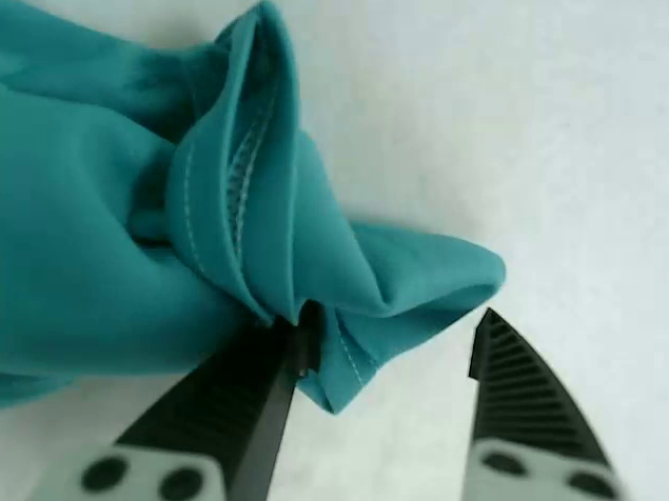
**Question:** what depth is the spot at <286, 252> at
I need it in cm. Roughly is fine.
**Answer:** 11

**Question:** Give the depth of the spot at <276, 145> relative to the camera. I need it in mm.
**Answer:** 111

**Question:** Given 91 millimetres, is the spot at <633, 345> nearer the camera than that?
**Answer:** No.

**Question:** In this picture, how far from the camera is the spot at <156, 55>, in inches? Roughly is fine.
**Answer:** 5

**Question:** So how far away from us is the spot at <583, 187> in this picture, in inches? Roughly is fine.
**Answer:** 5

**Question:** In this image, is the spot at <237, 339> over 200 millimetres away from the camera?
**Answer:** No.

